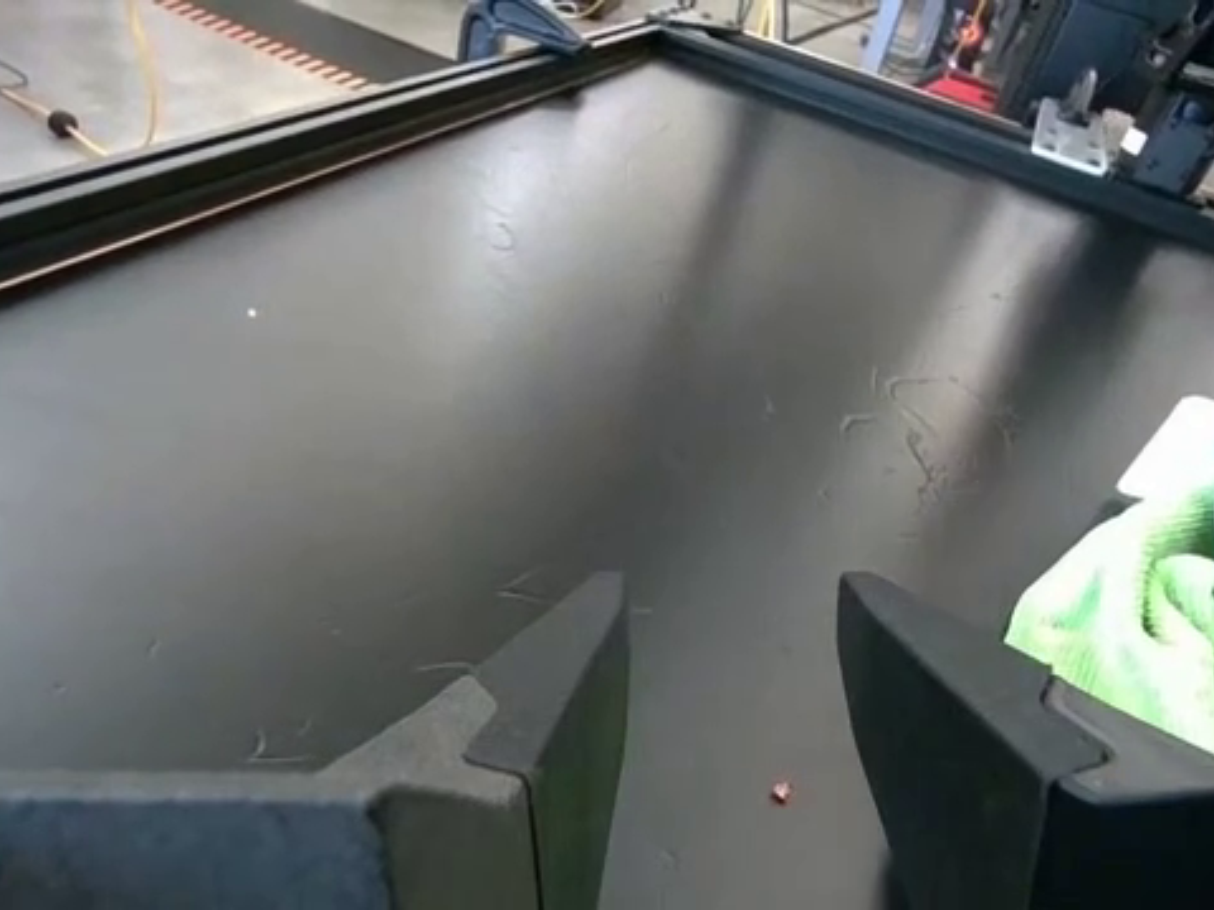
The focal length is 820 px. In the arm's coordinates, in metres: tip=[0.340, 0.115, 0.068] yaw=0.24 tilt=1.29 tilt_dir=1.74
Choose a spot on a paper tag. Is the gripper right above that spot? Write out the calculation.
Paper tag: at (1174, 466)
Where the gripper would land: (634, 871)
Offset right in the picture ≈ 0.166 m
Offset up in the picture ≈ 0.132 m
Picture right, in the arm's axes = (cos(yaw), sin(yaw)) = (cos(0.24), sin(0.24)) = (0.971, 0.238)
Picture up, in the arm's axes = (-sin(yaw), cos(yaw)) = (-0.238, 0.971)
Move = offset right × picture right + offset up × picture up = 0.166 × (0.971, 0.238) + 0.132 × (-0.238, 0.971) = (0.130, 0.168) m
Goal = tip + move = (0.340, 0.115) + (0.130, 0.168) = (0.470, 0.283) m
Distance to move = √(0.130² + 0.168²) = 0.212 m
Lined up (within 0.02 m)? 0.212 ≥ 0.02, so no
